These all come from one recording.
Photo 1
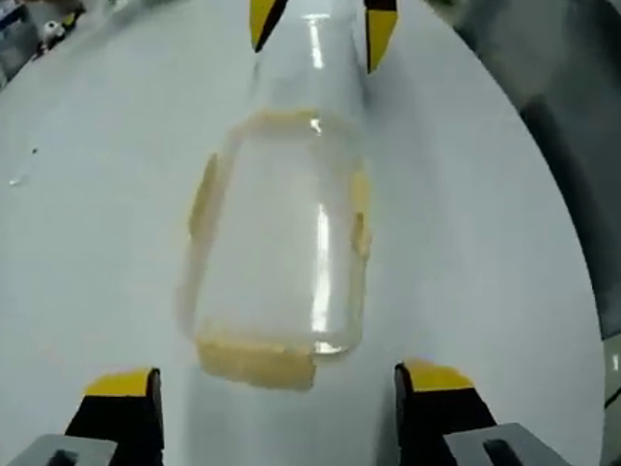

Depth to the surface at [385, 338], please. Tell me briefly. Estimated at 162 mm.
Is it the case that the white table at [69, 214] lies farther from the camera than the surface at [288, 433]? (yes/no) Yes.
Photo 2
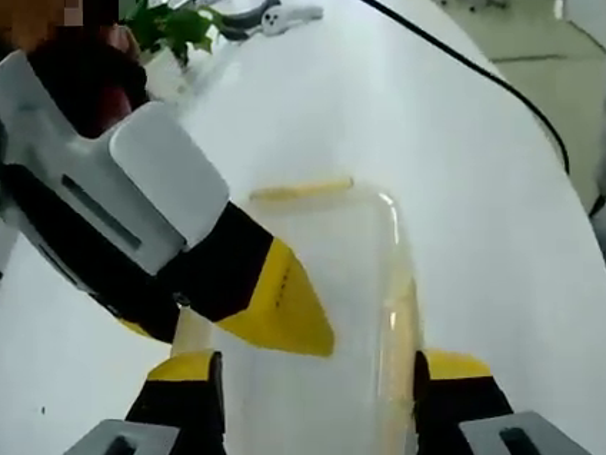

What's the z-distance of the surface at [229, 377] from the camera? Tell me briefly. Roughly 199 mm from the viewpoint.
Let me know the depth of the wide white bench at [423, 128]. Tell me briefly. About 257 mm from the camera.
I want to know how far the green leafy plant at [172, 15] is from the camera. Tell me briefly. Close to 399 mm.
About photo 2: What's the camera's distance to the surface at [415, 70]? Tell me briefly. Somewhere near 310 mm.
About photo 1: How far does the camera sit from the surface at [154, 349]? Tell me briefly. About 163 mm.
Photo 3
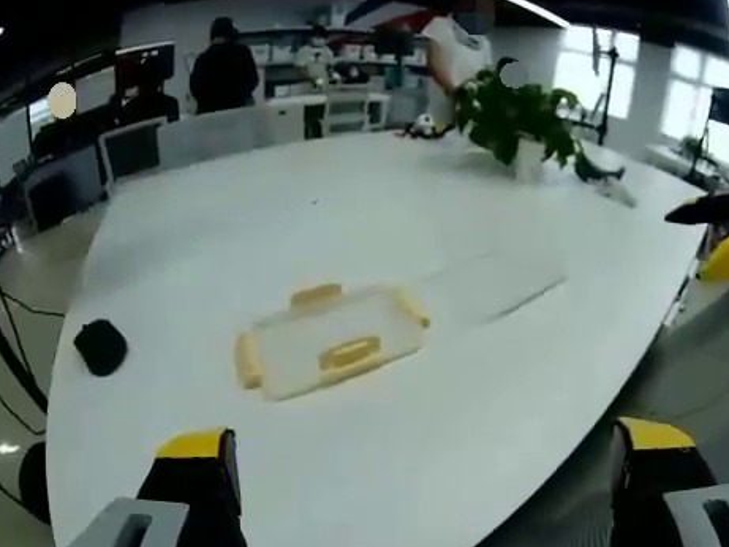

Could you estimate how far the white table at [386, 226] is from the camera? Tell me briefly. The depth is 563 mm.
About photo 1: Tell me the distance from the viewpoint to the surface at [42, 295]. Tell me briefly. It's 181 mm away.
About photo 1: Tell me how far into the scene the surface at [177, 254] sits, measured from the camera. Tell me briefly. Roughly 194 mm.
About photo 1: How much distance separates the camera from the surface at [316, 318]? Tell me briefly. I'd say 170 mm.
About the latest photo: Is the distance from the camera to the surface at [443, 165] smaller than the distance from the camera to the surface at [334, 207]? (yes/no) No.
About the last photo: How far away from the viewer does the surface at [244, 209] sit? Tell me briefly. 643 mm from the camera.
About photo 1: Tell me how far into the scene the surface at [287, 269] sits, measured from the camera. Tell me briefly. 185 mm or so.
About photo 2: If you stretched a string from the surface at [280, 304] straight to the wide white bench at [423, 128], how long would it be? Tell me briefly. Approximately 238 mm.
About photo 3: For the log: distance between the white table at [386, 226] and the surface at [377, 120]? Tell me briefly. That's roughly 2748 mm.
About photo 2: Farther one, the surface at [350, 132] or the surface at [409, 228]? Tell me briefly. I think the surface at [350, 132].
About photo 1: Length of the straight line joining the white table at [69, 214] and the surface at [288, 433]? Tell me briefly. Looks like 260 mm.
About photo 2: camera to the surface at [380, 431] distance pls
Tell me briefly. Looks like 146 mm.
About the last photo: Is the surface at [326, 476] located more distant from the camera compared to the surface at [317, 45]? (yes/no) No.
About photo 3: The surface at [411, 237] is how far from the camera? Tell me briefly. The camera is 530 mm from the surface at [411, 237].
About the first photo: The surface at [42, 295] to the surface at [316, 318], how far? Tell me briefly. That's roughly 229 mm.
